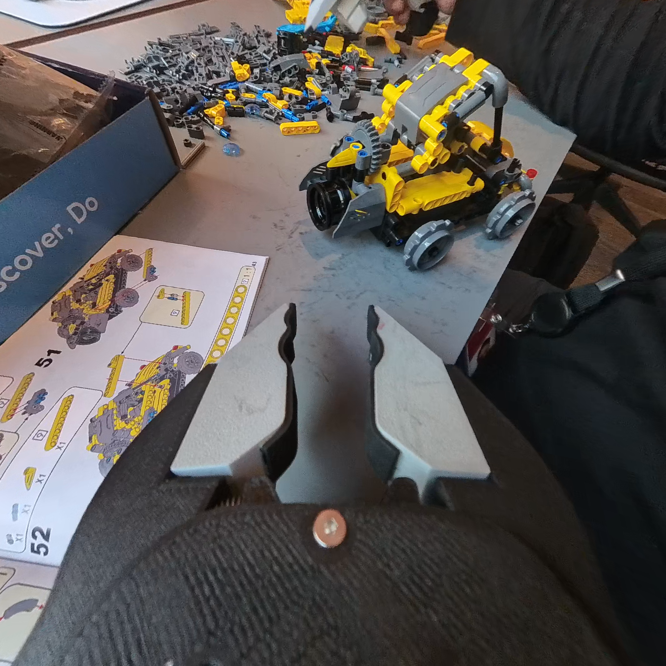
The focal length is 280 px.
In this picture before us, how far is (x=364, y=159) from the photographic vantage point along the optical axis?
16.6 centimetres

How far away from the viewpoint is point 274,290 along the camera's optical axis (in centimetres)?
19.2

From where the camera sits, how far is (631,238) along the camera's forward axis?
4.102 feet

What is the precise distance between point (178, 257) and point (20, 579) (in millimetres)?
174

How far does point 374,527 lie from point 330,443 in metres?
0.101

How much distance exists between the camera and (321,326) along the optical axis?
0.181 m

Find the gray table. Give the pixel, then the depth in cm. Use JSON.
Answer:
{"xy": [230, 202], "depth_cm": 23.1}

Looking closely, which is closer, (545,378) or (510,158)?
(545,378)

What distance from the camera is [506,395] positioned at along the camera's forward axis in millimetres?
177

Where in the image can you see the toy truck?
[421, 173]

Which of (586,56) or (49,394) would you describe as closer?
(49,394)

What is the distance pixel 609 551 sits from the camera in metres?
0.129

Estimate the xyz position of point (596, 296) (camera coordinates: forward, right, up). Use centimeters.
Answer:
(18.4, 17.4, 2.4)

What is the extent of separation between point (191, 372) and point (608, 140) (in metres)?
0.486

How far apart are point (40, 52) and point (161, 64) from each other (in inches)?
5.87

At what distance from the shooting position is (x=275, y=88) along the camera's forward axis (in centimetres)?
31.1

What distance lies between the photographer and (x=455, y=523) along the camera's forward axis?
1.98 inches

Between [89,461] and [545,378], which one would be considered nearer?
[89,461]

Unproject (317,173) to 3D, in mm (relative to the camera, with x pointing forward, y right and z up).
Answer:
(194, -11, 111)
